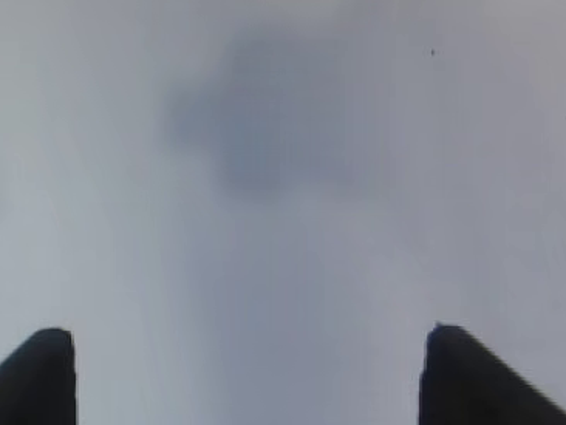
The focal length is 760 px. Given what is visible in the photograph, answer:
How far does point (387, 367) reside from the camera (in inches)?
11.97

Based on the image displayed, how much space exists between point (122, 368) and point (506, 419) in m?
0.211

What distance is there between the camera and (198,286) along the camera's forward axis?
0.951ft

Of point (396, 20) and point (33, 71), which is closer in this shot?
point (33, 71)

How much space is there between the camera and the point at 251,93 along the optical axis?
11.75 inches

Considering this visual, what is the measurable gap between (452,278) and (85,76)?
0.165 metres

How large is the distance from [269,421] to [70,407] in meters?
0.187

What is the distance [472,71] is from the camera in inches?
12.58

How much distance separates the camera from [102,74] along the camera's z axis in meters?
0.286

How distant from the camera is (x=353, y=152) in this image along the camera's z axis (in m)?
0.306

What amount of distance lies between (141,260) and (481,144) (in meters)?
0.146

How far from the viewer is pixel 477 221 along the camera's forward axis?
12.44 inches

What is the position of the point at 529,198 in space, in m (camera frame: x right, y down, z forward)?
(0.101, -0.006, 0.322)

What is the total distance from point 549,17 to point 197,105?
156 mm

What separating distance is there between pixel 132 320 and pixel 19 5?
12.7 centimetres

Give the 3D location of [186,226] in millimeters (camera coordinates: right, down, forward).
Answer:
(-37, 5, 290)

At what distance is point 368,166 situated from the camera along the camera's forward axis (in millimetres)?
307

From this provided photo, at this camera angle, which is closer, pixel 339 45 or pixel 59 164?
pixel 59 164

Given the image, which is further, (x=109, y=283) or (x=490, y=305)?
(x=490, y=305)

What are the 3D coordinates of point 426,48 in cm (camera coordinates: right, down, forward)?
(5.9, -6.8, 31.6)

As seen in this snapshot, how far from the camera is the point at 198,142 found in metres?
0.293
